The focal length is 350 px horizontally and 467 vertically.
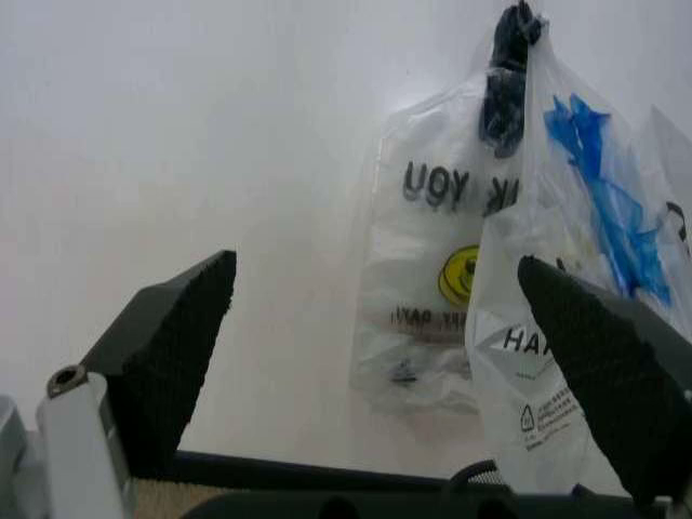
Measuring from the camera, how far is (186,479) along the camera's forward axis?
0.61 metres

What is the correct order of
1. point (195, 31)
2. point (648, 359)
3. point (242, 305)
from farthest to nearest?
point (242, 305), point (195, 31), point (648, 359)

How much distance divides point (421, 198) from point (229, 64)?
284 mm

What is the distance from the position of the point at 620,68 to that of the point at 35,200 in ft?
2.72

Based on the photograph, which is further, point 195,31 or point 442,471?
point 442,471

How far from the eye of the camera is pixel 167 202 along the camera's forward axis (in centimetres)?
50.3

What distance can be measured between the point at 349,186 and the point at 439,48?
0.590 ft

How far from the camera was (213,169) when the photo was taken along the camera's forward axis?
492 millimetres

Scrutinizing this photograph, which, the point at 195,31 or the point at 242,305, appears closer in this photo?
the point at 195,31

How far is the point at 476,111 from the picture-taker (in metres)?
0.44

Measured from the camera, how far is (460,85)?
44.7cm

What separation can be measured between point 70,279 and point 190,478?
314 millimetres

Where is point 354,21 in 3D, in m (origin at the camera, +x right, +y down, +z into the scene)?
(0.014, -0.230, 0.451)

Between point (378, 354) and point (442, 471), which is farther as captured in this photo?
point (442, 471)

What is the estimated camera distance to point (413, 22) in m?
0.45

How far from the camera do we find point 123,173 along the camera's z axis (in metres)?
0.49

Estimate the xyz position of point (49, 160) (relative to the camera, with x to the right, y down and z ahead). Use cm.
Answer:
(-41.2, -10.4, 48.8)

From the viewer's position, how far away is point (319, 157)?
49.0 centimetres

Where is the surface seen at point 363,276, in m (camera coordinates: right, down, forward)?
(0.028, 0.017, 0.469)

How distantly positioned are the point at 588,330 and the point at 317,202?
17.05 inches

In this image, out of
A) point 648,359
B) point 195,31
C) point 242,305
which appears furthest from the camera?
point 242,305

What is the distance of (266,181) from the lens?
497 mm

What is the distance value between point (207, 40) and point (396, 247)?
1.045 feet
